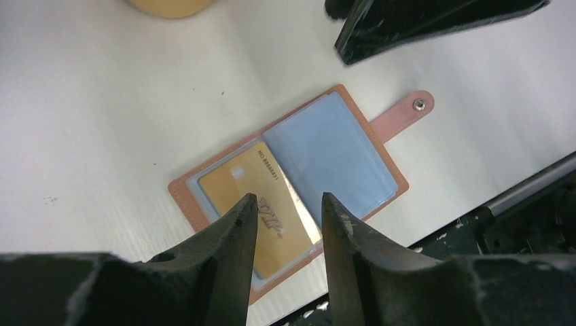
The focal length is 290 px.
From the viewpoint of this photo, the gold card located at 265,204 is 0.213 meters away.
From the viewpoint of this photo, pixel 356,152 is 0.232 meters away.
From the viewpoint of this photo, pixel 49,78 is 0.200 meters away.
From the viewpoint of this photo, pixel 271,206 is 0.214 meters away.
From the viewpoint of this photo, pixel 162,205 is 0.207 meters away.
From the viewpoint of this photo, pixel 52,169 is 0.195 meters away.
